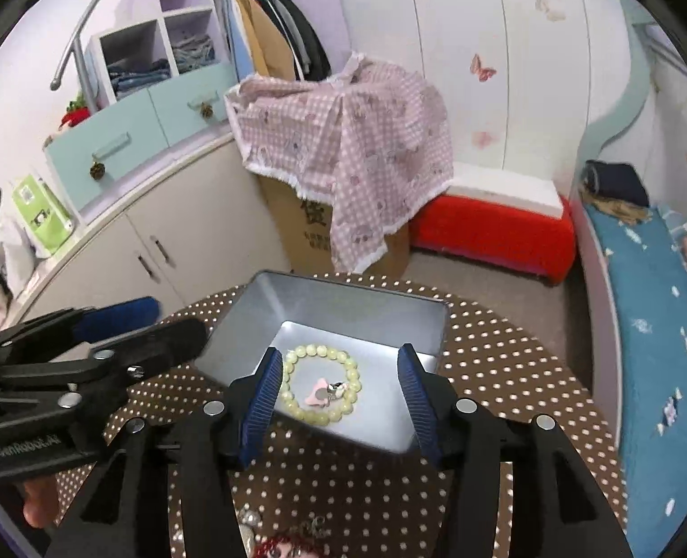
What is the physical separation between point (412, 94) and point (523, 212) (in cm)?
63.5

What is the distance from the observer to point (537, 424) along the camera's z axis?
5.8 centimetres

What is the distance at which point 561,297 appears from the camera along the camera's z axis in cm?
100.4

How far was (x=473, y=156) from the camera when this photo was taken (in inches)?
47.15

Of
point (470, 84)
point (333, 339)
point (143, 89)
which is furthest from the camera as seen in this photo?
point (470, 84)

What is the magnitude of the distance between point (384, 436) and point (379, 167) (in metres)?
0.753

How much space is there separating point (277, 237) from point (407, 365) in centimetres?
114.2

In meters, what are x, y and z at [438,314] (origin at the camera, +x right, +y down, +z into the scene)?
(0.059, 0.022, 0.165)

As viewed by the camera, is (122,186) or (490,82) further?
(490,82)

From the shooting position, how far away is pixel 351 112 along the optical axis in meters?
0.629

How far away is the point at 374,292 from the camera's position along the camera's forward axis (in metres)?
0.176

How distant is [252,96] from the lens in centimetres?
79.1

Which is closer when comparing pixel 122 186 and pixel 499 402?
pixel 499 402

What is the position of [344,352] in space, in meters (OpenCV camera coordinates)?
(0.001, 0.059, 0.220)

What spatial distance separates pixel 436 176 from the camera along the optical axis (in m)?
1.062

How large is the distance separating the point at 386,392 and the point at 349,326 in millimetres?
60

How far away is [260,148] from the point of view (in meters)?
0.831
